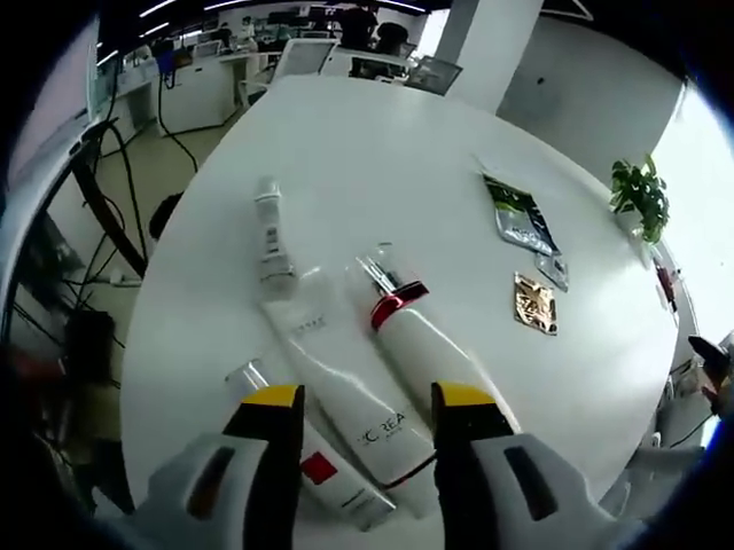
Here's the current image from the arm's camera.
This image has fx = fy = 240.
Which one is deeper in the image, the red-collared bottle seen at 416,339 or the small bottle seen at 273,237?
The small bottle
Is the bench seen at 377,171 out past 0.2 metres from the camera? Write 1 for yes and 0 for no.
1
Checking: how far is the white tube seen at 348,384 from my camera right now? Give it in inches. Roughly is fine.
About 5 inches
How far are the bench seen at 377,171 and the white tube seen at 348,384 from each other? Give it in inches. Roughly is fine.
About 10 inches
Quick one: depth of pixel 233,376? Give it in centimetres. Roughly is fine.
About 13 centimetres
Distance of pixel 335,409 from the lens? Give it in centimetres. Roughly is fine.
About 12 centimetres
